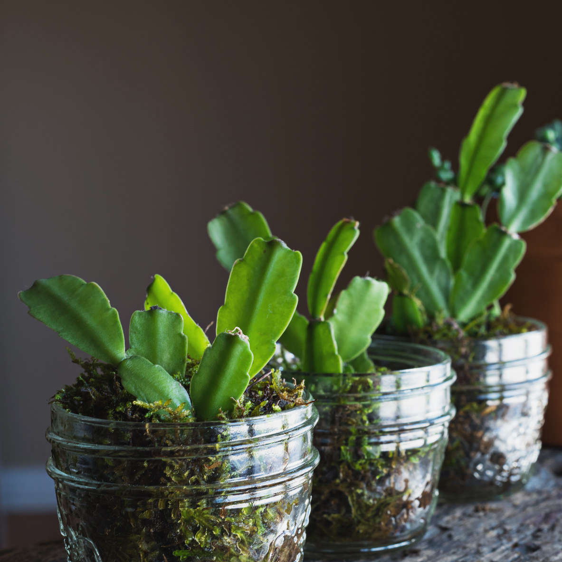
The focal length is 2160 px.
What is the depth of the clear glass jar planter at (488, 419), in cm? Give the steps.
Edge pixels: (515, 315), (494, 496)
Real size ≈ 7.8 cm
Apparent size = √((515 - 494)² + (496 - 315)²) = 182 px
Depth = focal length × real size / apparent size = 2160 × 7.8 / 182 = 92.6 cm
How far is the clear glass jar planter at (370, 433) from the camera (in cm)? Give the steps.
Edge pixels: (374, 338), (374, 552)
Real size ≈ 8.5 cm
Apparent size = 552 - 338 = 214 px
Depth = focal length × real size / apparent size = 2160 × 8.5 / 214 = 85.8 cm
